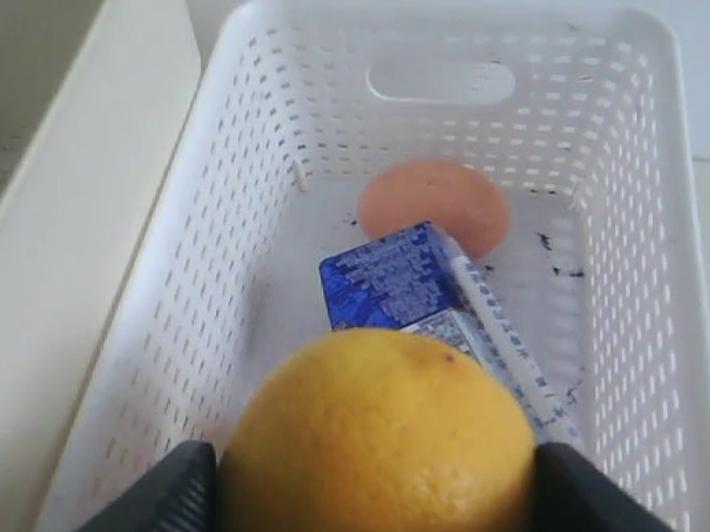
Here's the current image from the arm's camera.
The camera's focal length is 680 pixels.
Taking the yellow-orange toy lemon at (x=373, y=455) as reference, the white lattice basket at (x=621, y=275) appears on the right side in the photo.
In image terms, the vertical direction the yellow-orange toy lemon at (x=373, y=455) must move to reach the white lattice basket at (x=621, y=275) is up.
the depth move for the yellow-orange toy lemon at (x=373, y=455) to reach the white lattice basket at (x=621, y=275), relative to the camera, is farther
